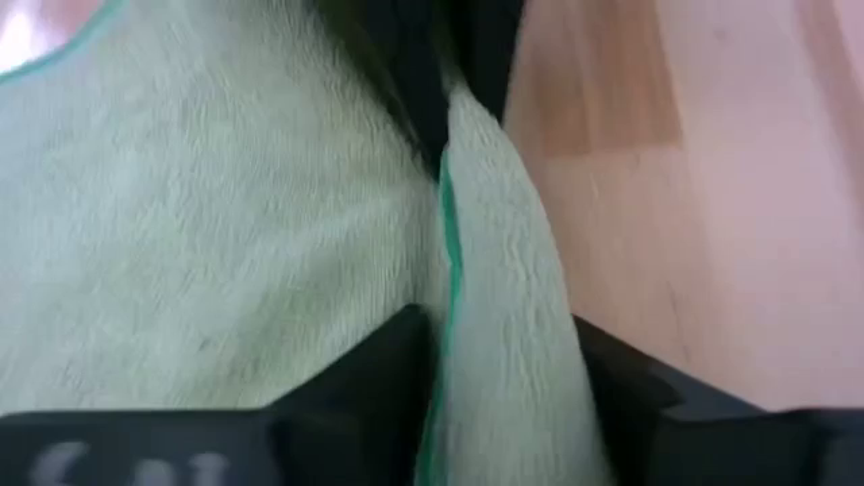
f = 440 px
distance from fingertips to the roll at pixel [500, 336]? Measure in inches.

My estimate: 0.8 in.

